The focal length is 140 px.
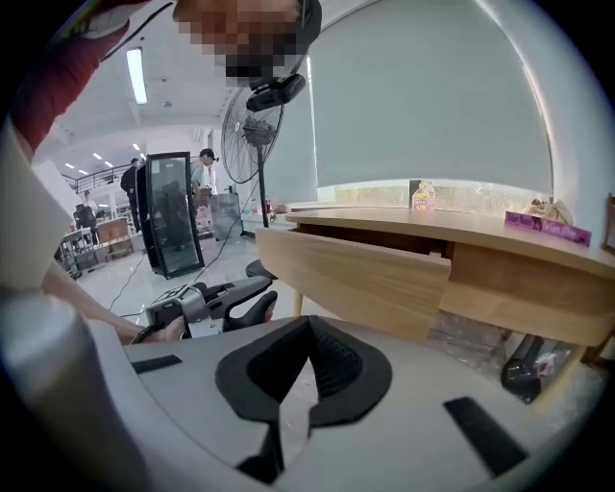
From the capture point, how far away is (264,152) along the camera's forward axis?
2.983 ft

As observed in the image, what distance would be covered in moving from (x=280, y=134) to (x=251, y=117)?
88.2cm

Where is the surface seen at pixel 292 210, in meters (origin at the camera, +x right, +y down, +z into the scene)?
(-0.233, -0.418, 1.790)

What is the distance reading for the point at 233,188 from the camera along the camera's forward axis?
99.13 inches

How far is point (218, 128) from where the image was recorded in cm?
266.0

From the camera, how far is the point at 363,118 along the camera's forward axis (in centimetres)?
82.3

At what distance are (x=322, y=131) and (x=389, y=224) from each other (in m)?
1.34

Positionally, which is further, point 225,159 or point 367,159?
point 225,159

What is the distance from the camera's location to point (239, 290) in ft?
0.62

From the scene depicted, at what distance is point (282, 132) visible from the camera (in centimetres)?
145.6

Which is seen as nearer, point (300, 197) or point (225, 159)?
point (225, 159)

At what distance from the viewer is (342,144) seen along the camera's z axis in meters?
1.01

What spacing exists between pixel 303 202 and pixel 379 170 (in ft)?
2.73

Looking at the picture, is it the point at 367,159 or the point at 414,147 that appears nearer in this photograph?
the point at 414,147

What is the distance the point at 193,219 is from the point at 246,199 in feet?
4.57

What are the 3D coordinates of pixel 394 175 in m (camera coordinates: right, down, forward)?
(0.541, -0.447, 0.815)

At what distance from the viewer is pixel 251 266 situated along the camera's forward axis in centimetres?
108.5
